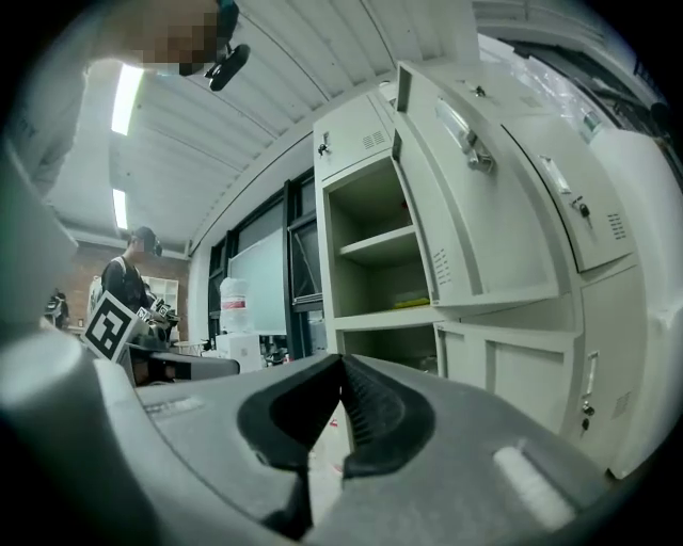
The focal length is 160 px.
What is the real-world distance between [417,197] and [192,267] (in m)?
4.61

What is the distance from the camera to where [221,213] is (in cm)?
221.6

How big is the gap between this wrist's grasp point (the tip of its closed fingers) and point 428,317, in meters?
0.27

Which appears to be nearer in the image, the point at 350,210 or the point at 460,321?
the point at 460,321

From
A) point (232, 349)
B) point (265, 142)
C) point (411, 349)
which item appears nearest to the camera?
point (411, 349)

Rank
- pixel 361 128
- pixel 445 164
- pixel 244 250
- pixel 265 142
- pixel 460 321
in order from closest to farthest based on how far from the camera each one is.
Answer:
pixel 445 164, pixel 460 321, pixel 361 128, pixel 265 142, pixel 244 250

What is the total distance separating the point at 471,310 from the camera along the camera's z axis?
263 mm

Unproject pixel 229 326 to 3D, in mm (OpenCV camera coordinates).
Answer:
(-926, 446, 1130)

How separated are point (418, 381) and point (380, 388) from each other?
0.02 metres

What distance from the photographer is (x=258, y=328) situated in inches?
73.32

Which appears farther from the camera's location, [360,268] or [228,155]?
[228,155]

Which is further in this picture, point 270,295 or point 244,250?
point 244,250

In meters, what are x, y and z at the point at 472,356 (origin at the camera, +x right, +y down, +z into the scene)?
(0.187, 0.122, 0.180)

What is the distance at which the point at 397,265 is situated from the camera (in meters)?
0.73

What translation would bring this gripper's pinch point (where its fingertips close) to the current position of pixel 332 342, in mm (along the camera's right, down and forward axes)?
(-21, 136, 305)

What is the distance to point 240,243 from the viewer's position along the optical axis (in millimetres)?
2583

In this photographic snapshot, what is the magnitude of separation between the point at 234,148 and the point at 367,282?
7.401 feet

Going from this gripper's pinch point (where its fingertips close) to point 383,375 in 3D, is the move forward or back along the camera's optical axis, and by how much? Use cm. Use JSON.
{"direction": "back", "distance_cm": 3.0}

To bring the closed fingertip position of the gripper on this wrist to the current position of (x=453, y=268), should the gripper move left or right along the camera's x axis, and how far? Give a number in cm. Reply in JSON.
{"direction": "right", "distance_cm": 18.2}

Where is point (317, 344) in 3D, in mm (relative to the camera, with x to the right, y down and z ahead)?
(-264, 756, 1586)

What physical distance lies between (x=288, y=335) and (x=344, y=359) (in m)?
1.52

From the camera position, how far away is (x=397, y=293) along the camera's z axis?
73.0 centimetres

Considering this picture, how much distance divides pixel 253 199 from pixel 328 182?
2.17 meters

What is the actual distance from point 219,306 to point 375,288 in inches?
123.66

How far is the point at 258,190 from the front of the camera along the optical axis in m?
1.93

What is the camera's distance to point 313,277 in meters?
1.69

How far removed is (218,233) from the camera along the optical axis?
105.50 inches
